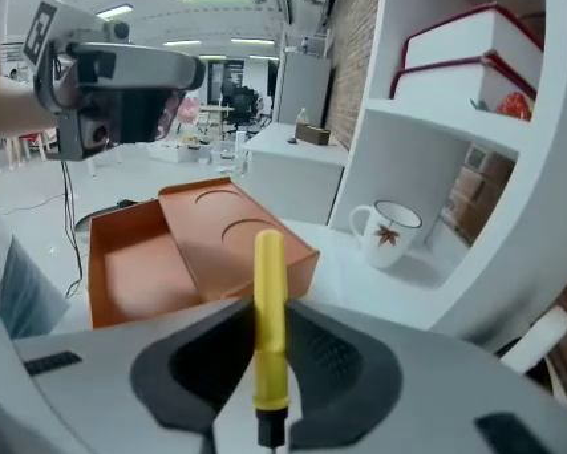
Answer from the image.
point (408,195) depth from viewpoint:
34.5 cm
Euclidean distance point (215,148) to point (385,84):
267.6 cm
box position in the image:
(132,262)
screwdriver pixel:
(268,316)
